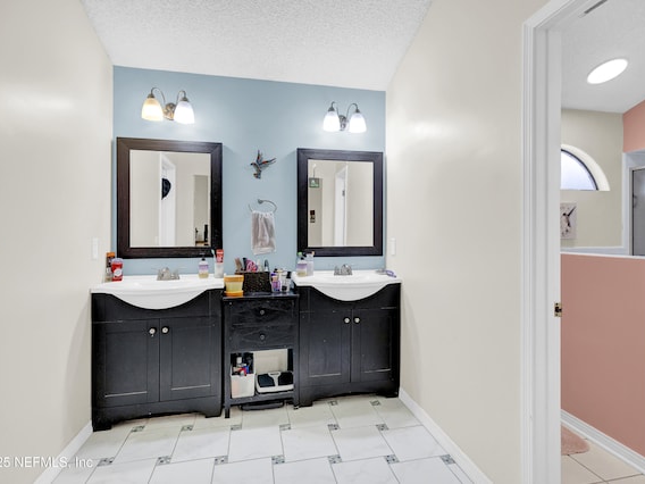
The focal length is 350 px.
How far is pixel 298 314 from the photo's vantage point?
2.53 m

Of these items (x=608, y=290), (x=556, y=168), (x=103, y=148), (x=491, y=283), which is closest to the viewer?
(x=556, y=168)

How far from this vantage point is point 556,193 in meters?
1.41

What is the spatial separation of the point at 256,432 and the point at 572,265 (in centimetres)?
227

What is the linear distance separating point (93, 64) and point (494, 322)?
9.21 feet

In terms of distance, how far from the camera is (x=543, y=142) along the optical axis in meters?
1.38

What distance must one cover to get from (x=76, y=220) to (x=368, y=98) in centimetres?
235

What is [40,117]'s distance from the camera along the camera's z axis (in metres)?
1.71

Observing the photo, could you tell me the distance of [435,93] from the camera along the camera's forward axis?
2178 millimetres

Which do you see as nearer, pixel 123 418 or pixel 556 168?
pixel 556 168

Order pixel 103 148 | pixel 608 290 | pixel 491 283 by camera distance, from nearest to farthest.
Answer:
pixel 491 283, pixel 608 290, pixel 103 148

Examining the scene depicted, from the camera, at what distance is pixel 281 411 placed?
251 cm

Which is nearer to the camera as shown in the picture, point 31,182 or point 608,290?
point 31,182

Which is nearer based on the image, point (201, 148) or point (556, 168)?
point (556, 168)

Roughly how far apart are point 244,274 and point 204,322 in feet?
1.39

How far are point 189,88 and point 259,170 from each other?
2.71 feet

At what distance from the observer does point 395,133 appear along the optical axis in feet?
9.28

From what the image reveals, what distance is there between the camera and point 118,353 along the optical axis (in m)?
2.31

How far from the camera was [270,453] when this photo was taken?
79.5 inches

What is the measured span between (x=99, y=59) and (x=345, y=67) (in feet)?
5.61

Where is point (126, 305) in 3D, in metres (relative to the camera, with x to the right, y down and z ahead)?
(-1.25, 0.40, 2.30)

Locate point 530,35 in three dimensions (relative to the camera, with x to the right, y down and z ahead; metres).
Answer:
(0.84, -0.83, 1.40)

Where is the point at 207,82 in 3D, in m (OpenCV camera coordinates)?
(-0.91, -1.26, 2.83)
